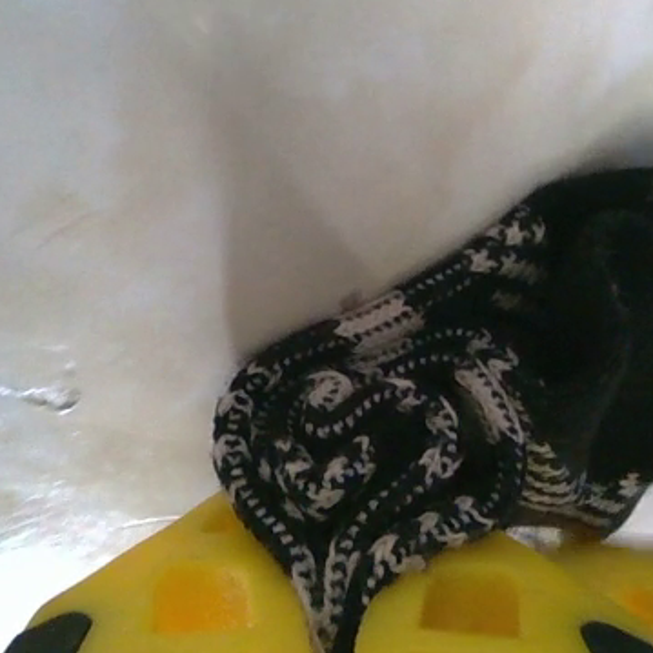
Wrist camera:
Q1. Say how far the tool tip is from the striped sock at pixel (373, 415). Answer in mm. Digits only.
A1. 24

